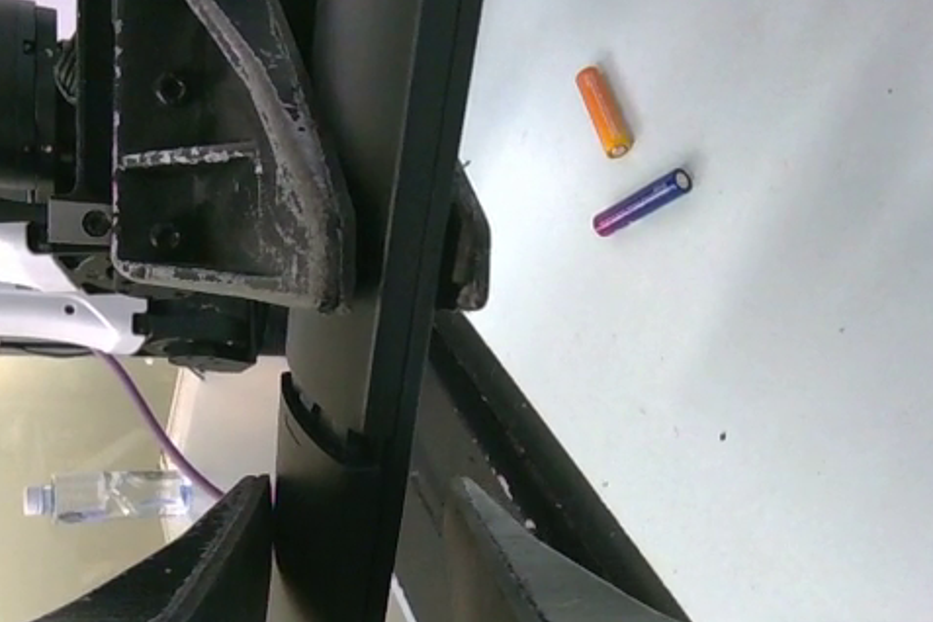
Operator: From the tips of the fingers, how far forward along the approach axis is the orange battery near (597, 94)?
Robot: Around 0.219 m forward.
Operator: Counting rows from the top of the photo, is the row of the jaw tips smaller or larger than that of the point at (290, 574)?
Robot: The row number is smaller for the jaw tips.
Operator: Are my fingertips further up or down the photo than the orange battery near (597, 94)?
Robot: The fingertips are further down in the photo.
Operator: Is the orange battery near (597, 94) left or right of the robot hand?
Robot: Right!
